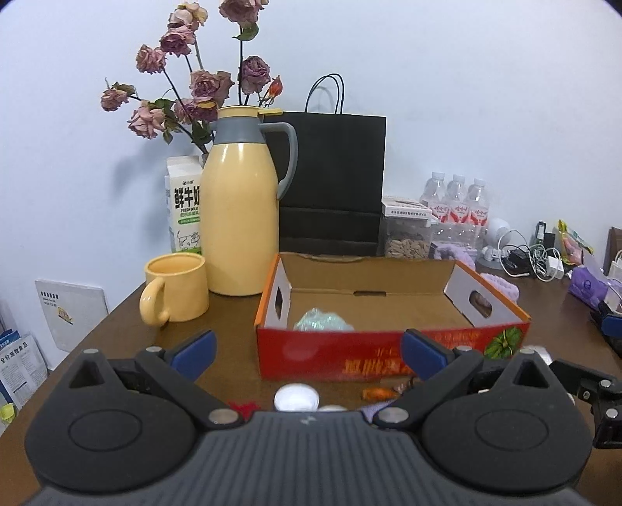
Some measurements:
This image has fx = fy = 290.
> Which way, left or right in the image, would the yellow mug be shoved if the white cap at (294, 396) were pushed straight into it?
left
> Printing this photo line by line beginning at the top, would the yellow jug start printing later than the yellow mug?
no
> In which direction, leftward or rightward from the camera, would a sideways sweep of the white cap at (294, 396) bring it into contact with the yellow mug?
leftward
> With focus locked on the yellow jug, does the white cap at (294, 396) sit in front of the focus or behind the focus?
in front of the focus
> Does reaching the yellow mug with the camera take a longer move than reaching the white cap at (294, 396)?
yes
